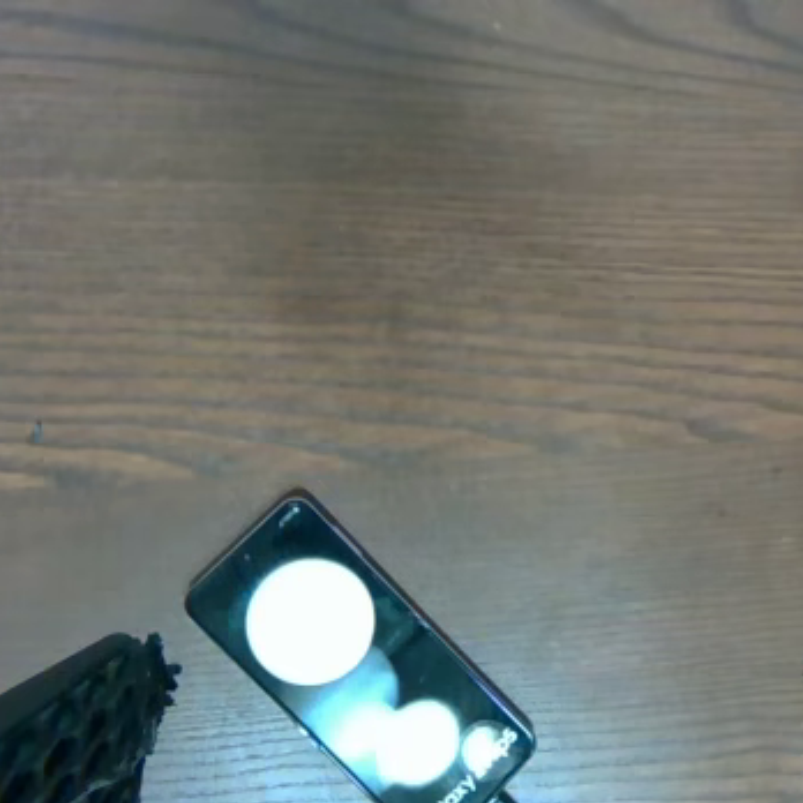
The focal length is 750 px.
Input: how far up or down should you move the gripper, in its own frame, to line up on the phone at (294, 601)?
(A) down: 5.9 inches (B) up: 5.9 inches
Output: A
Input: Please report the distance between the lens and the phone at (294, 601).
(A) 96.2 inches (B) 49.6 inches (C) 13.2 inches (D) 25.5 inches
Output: C
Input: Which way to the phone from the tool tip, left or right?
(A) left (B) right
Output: A
